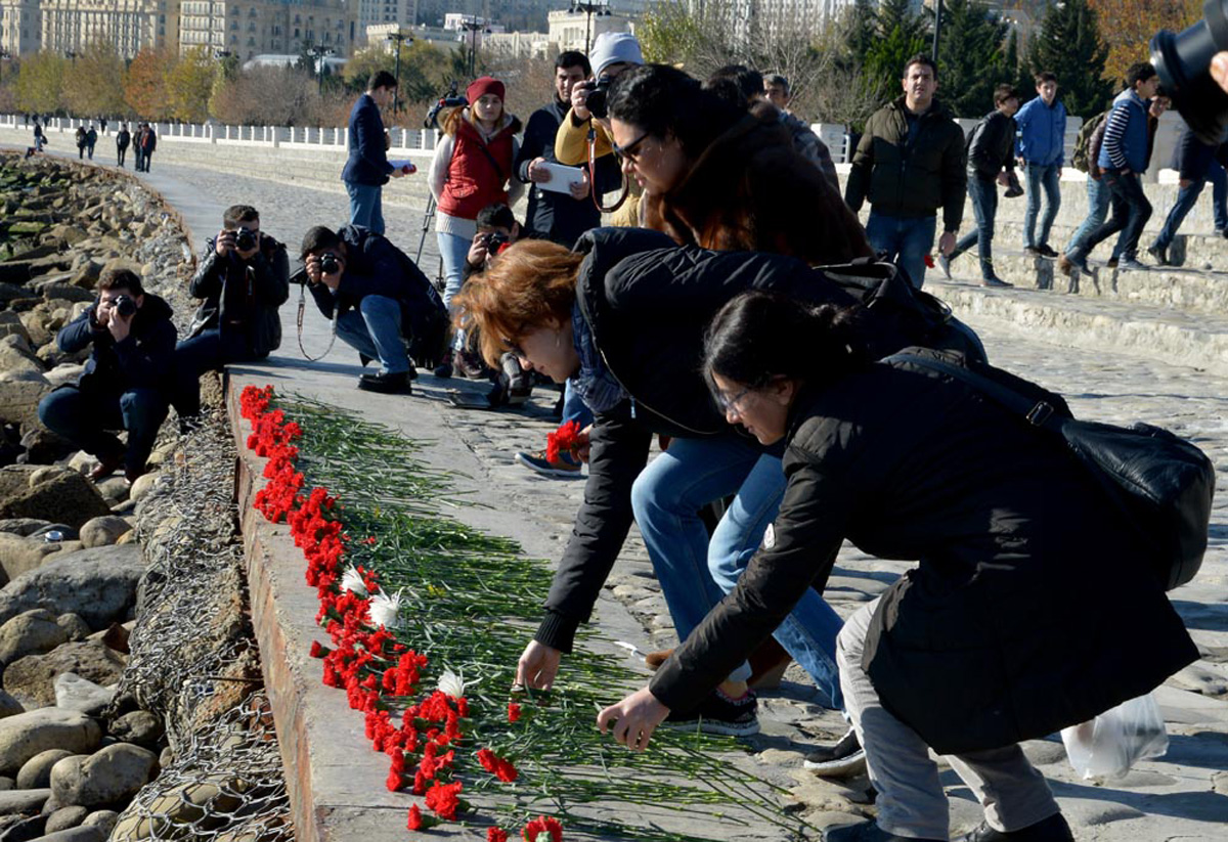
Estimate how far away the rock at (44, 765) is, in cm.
566.4
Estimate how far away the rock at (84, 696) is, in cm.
627.0
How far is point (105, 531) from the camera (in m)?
8.852
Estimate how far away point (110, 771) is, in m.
5.410
